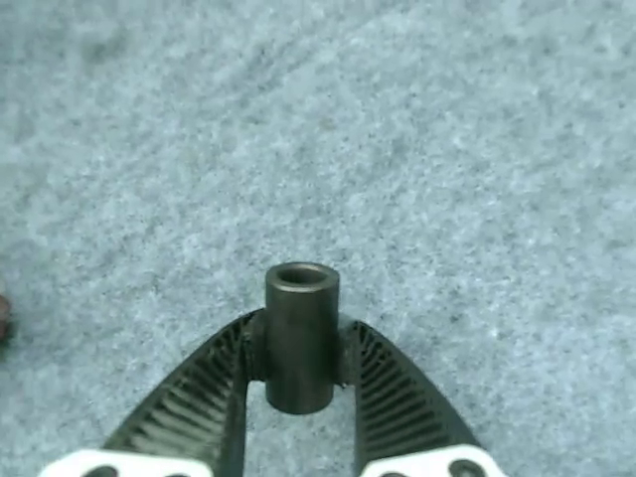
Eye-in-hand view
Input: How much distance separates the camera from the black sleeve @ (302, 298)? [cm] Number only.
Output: 10.3
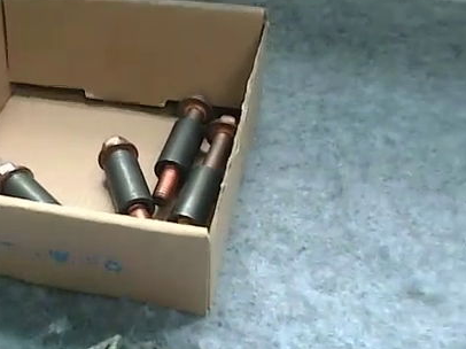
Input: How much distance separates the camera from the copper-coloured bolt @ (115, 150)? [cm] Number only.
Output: 25.6
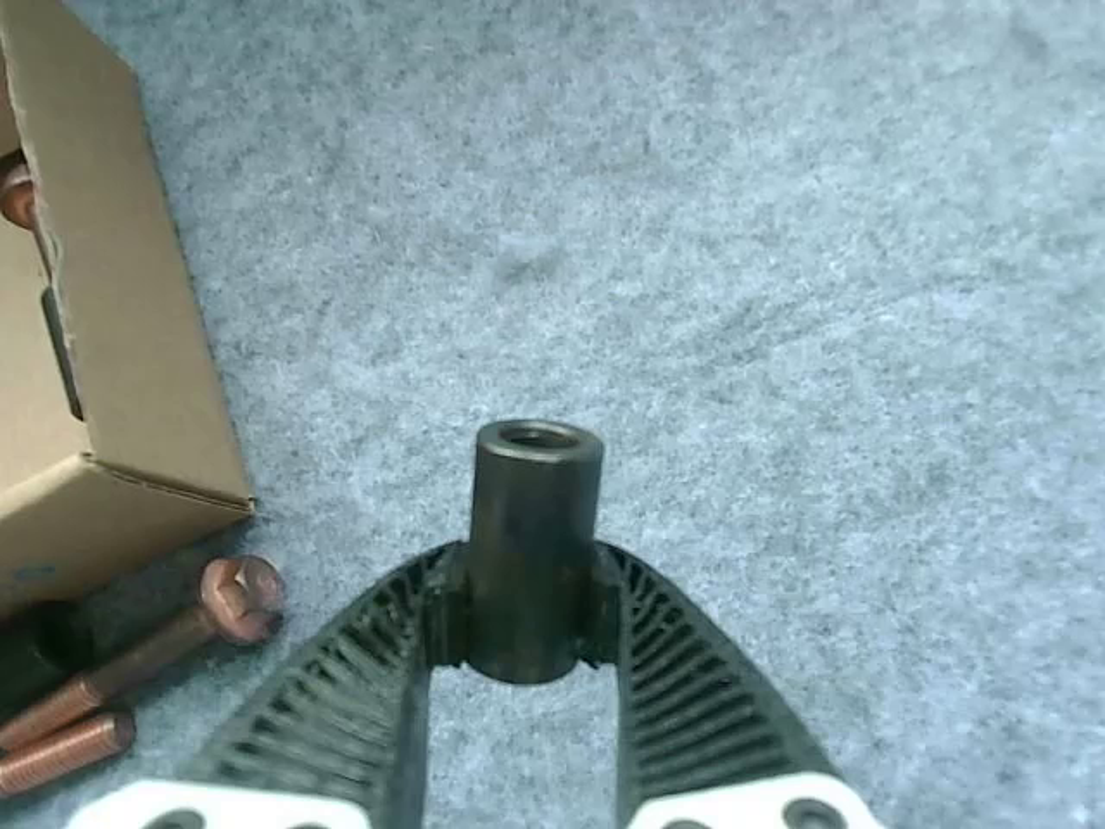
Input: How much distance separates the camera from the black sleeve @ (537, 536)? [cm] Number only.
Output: 10.2
